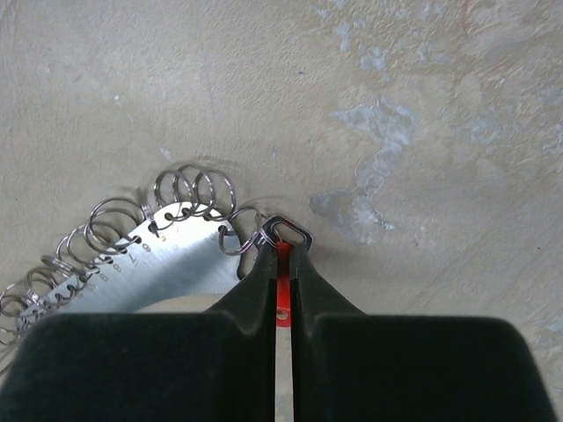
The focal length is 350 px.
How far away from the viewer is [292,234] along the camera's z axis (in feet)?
0.502

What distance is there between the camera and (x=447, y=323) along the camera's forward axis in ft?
0.111

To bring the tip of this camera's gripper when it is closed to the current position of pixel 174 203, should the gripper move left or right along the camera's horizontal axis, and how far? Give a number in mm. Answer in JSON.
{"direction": "left", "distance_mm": 49}

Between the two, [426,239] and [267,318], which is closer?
[267,318]

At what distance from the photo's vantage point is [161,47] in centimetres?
13.0

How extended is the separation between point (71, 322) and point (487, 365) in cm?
4.0

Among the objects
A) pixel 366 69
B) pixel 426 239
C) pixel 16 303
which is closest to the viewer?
pixel 366 69

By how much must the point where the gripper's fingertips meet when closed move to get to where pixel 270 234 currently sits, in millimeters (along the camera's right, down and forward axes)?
(-6, -8, 4)

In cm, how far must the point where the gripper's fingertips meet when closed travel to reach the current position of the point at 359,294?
4.3

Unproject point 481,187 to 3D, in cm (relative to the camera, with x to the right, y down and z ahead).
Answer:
(7.8, -1.1, 13.8)

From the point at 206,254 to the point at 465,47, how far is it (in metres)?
0.133

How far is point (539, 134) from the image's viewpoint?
0.422 ft

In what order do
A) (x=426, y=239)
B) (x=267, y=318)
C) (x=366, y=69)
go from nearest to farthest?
(x=267, y=318) < (x=366, y=69) < (x=426, y=239)

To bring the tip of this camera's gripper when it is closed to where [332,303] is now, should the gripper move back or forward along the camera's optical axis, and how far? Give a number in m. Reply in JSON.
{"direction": "back", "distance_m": 0.065}

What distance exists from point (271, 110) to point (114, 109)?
6.5 centimetres

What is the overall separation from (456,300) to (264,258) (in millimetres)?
96

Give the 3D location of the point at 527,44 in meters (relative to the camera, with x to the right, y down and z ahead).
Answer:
(0.083, -0.059, 0.118)

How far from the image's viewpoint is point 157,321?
0.034 meters

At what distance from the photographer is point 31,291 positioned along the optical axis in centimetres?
17.9

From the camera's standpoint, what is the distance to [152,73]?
133 mm

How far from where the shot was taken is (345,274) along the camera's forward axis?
15.8 cm

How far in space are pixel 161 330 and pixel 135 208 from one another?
0.136 metres

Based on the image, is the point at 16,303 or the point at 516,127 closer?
the point at 516,127

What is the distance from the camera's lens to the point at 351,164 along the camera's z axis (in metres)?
0.140

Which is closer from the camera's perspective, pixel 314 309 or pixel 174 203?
pixel 314 309

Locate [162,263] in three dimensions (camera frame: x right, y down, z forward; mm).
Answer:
(-59, 23, 163)

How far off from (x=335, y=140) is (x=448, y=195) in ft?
0.169
